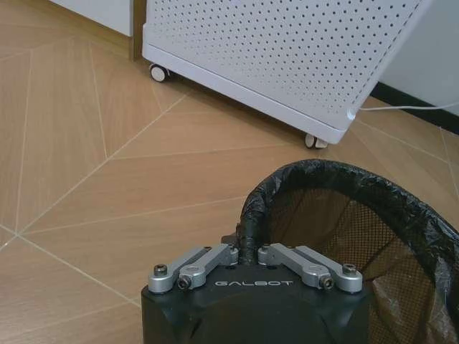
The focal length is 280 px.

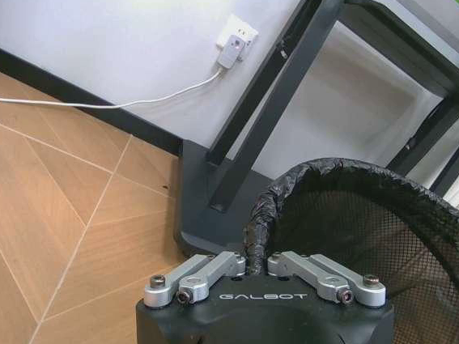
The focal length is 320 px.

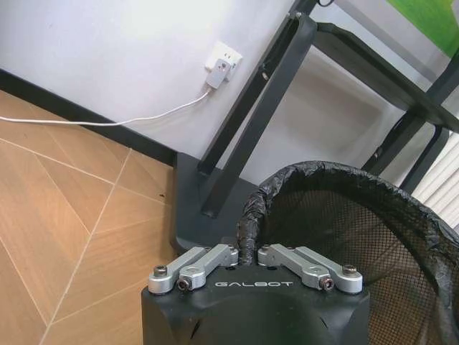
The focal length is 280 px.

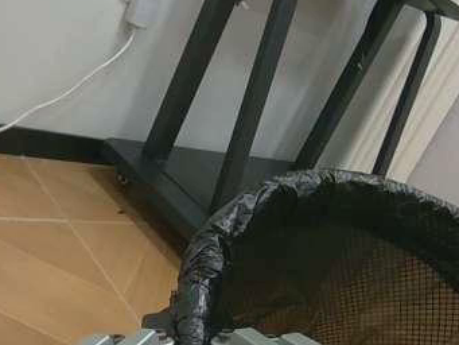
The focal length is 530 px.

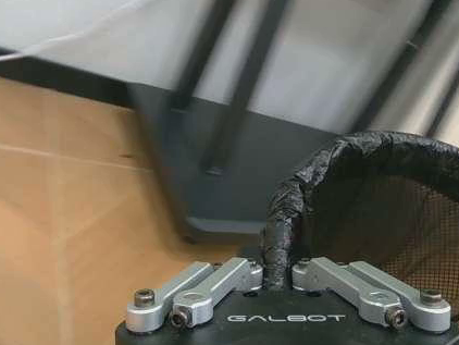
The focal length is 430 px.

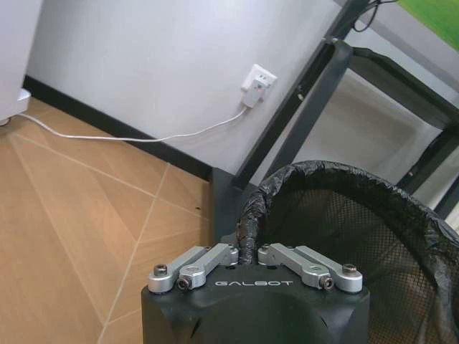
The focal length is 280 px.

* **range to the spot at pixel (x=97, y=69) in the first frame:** 752 millimeters
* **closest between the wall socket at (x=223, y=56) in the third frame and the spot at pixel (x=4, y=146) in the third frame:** the spot at pixel (x=4, y=146) in the third frame
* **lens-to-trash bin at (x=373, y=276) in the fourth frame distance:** 285 millimeters
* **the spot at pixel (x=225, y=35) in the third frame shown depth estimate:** 822 millimeters
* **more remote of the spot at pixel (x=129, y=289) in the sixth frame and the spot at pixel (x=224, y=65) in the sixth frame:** the spot at pixel (x=224, y=65) in the sixth frame
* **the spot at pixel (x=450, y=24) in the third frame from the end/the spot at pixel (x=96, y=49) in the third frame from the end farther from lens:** the spot at pixel (x=450, y=24) in the third frame from the end
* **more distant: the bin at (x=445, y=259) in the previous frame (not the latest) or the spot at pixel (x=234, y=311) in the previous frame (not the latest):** the bin at (x=445, y=259) in the previous frame (not the latest)
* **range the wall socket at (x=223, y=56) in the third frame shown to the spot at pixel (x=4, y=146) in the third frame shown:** 613 millimeters
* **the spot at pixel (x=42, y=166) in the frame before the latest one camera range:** 693 millimeters
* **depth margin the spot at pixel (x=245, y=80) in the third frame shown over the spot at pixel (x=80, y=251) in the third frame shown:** 361 millimeters
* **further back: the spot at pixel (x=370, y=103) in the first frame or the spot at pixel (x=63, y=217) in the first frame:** the spot at pixel (x=370, y=103) in the first frame
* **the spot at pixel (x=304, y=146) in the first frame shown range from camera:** 756 millimeters
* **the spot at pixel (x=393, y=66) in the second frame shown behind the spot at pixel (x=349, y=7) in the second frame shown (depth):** 313 millimeters
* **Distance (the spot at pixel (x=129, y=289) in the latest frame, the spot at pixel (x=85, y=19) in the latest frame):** 763 millimeters
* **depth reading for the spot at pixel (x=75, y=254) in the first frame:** 421 millimeters
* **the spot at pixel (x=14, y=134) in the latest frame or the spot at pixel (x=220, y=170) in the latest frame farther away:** the spot at pixel (x=220, y=170) in the latest frame
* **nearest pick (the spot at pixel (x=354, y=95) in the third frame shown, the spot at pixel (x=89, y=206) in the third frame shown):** the spot at pixel (x=89, y=206) in the third frame shown
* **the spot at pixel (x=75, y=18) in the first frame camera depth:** 837 millimeters
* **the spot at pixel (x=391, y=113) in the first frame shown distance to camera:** 1028 millimeters
